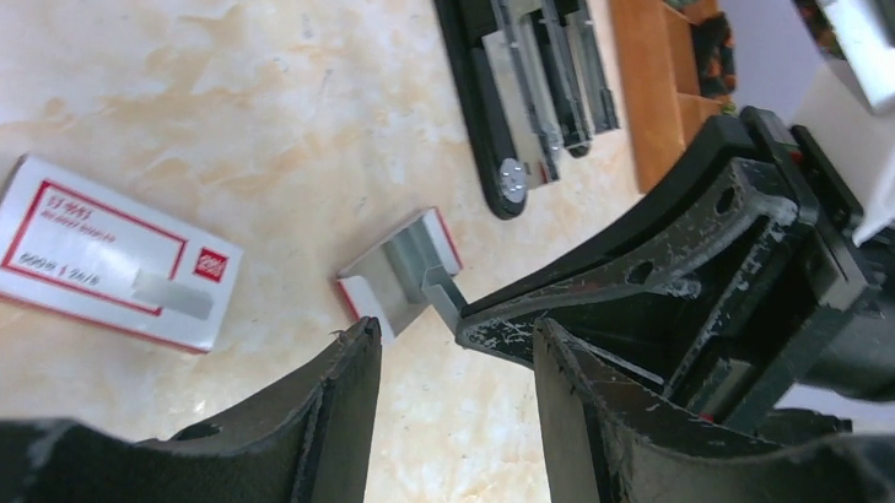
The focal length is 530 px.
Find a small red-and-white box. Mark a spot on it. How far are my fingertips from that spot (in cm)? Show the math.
Where the fingertips would meet: pixel (456, 331), depth ≈ 14.9 cm
Small red-and-white box: pixel (85, 255), depth ≈ 15.1 cm
Ahead = object depth - fingertip depth = 15.1 - 14.9 = 0.2 cm
Right of the fingertips ≈ -10.7 cm
Down from the fingertips ≈ -2.1 cm
Distance = sqrt(ahead^2 + right^2 + down^2) = sqrt(0.2^2 + (-10.7)^2 + (-2.1)^2) = 10.9 cm
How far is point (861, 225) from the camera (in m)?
0.132
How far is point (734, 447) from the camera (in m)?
0.060
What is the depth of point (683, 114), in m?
0.547
